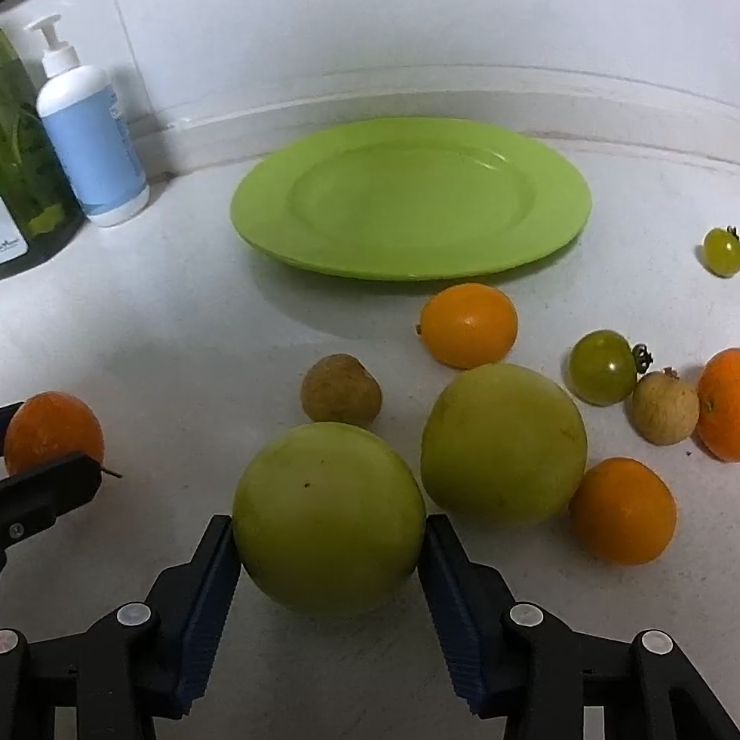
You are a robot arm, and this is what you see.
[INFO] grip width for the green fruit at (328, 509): 4.4 centimetres.
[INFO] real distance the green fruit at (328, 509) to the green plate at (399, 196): 23.0 centimetres.
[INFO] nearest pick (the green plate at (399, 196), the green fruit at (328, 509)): The green fruit.
